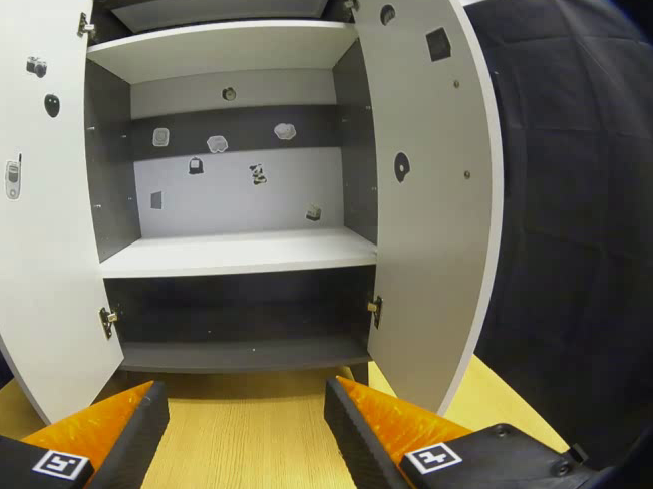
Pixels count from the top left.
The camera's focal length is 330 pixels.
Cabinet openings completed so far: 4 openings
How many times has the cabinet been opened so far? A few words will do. 4 openings
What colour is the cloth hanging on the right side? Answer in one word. Black
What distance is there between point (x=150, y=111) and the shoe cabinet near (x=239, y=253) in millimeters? It's about 436 mm.
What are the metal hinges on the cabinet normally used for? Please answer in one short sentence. They let the doors swing open and closed.
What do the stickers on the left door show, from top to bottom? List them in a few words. A camera, a dark oval shape, a phone
